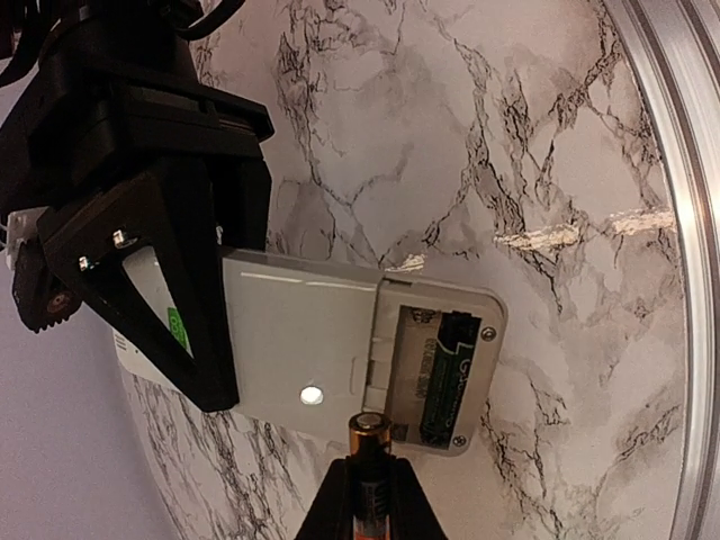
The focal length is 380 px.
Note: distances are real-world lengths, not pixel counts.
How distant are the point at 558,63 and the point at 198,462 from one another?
526 millimetres

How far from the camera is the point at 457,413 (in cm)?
10.2

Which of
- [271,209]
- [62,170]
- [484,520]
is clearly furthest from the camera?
[271,209]

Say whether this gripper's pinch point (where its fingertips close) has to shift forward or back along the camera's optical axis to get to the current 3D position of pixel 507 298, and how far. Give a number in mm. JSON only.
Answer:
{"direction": "forward", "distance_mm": 93}

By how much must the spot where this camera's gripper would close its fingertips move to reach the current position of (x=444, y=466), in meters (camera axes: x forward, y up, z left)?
(0.123, -0.065, -0.048)

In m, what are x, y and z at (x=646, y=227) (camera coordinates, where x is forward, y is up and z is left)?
(0.143, 0.023, -0.130)

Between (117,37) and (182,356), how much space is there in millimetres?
104

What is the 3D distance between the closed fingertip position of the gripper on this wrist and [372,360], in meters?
0.03

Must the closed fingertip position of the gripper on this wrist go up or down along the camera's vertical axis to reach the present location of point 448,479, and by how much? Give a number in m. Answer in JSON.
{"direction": "down", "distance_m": 0.076}

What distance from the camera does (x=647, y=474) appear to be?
14.6cm

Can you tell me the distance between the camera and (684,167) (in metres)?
0.13

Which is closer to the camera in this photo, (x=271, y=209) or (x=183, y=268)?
(x=183, y=268)

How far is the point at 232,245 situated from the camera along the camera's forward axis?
0.396ft

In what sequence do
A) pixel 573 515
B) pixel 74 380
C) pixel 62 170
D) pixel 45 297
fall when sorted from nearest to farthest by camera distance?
pixel 62 170 → pixel 45 297 → pixel 573 515 → pixel 74 380

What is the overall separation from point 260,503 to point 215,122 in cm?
37.7

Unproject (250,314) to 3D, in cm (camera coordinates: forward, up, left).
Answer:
(10.6, -1.0, 3.4)

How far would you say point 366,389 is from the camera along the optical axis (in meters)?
0.10

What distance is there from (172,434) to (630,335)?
51.9 cm

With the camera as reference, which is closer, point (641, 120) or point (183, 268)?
point (183, 268)

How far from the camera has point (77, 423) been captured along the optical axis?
0.48 meters

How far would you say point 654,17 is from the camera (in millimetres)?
120

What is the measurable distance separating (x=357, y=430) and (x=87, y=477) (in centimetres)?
68.1

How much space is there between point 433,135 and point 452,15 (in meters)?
0.08

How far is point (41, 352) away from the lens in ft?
1.48

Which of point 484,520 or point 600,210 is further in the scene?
point 484,520

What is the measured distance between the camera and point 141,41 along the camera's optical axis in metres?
0.09

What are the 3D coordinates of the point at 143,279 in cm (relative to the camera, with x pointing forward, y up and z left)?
(11.1, 0.0, 7.4)
